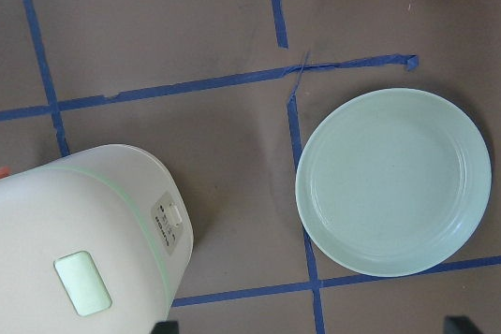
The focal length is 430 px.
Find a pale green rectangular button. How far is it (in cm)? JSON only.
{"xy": [78, 271], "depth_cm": 29.1}
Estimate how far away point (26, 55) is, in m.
0.437
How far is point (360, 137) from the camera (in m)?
0.444
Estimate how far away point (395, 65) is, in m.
0.438
